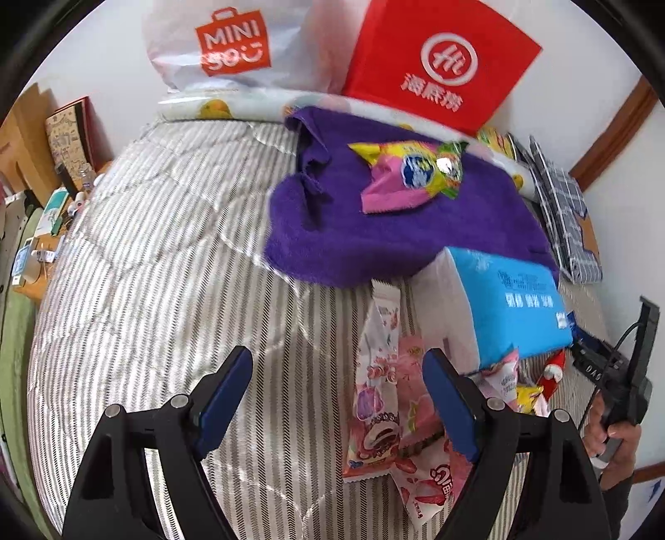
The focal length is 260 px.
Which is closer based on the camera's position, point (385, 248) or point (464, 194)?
point (385, 248)

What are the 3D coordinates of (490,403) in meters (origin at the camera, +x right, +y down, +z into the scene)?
(0.051, 0.041, 0.068)

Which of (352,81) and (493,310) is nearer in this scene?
(493,310)

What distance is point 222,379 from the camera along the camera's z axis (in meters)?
0.082

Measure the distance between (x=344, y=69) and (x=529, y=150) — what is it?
407 millimetres

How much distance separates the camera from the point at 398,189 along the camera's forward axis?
208mm

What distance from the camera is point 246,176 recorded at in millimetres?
223

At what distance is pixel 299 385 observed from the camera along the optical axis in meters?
0.152

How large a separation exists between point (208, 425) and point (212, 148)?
27.7cm

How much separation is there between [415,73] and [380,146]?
0.175 m

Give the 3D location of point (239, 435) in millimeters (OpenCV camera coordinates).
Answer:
(-60, 92, 125)

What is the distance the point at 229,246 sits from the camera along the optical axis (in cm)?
18.6

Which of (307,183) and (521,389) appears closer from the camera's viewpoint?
(521,389)

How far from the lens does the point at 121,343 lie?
4.98 inches

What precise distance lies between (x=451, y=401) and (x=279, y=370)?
109 mm

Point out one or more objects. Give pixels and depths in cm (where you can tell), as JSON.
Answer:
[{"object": "white shopping bag", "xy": [224, 45]}, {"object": "quilt", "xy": [166, 270], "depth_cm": 16.1}, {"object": "purple towel", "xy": [353, 241], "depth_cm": 16.6}]

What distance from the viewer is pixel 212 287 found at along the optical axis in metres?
0.166

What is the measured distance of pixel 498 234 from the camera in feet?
0.928
